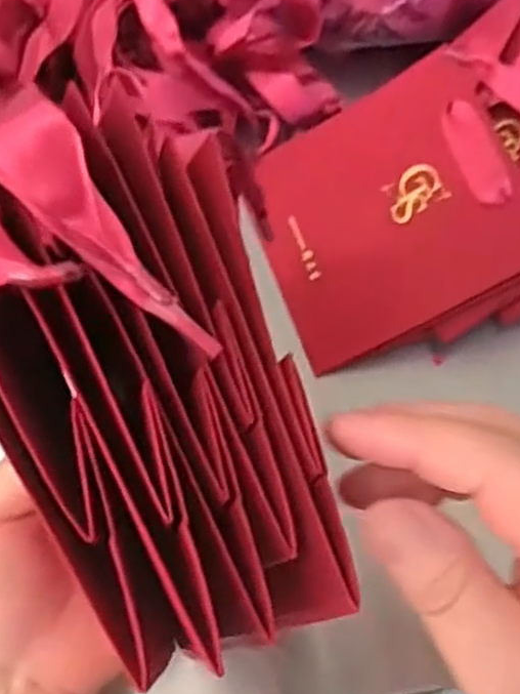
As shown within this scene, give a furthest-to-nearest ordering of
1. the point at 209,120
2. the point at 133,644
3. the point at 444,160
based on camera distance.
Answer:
the point at 209,120 → the point at 444,160 → the point at 133,644

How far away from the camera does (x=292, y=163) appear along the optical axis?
1.456 feet

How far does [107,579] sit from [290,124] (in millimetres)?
345

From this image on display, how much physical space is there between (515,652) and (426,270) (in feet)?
0.80

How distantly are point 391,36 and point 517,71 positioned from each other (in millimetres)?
95

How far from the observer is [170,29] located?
42.0 centimetres

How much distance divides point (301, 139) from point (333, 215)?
0.177 feet

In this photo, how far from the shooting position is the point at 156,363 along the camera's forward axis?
0.640ft

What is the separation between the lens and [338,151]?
0.43 m

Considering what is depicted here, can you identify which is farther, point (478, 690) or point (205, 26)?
point (205, 26)

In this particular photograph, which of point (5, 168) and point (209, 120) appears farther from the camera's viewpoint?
point (209, 120)

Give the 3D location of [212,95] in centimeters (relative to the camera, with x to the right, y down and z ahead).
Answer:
(-2.7, -14.4, 45.0)

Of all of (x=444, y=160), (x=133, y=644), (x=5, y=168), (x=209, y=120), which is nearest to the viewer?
(x=133, y=644)

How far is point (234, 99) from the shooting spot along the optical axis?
45.1 centimetres

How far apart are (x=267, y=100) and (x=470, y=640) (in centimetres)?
35.5

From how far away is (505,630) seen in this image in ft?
0.57

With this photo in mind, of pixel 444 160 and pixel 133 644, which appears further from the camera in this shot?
pixel 444 160

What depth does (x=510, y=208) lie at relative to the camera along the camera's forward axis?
14.77 inches

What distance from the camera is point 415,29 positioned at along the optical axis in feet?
1.50

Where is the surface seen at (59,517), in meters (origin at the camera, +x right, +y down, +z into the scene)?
(-0.046, 0.039, 0.176)

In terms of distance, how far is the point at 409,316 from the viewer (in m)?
0.39

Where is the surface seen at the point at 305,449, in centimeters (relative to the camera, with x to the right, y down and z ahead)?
(1.2, 2.7, 19.6)

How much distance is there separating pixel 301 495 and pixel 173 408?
39 millimetres
